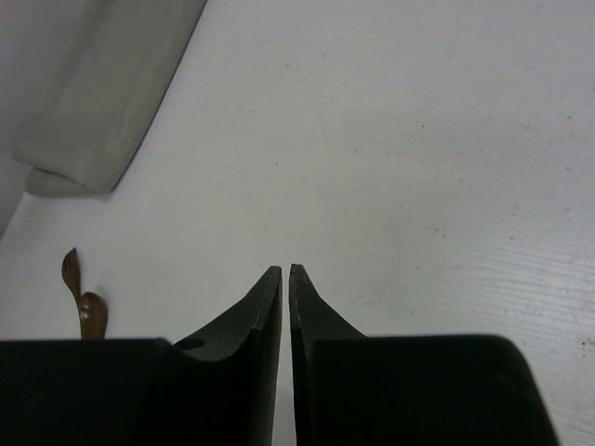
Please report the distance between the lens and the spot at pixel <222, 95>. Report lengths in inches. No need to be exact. Estimated at 17in.
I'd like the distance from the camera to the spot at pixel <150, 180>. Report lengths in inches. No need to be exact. The spot at pixel <150, 180> sits about 18in away.
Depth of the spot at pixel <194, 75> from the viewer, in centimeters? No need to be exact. Close to 48cm.
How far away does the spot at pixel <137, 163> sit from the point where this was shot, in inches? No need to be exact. The camera is 18in from the spot at pixel <137, 163>.
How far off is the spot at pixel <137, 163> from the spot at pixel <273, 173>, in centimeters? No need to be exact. About 21cm.
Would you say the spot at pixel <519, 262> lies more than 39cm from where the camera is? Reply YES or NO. NO
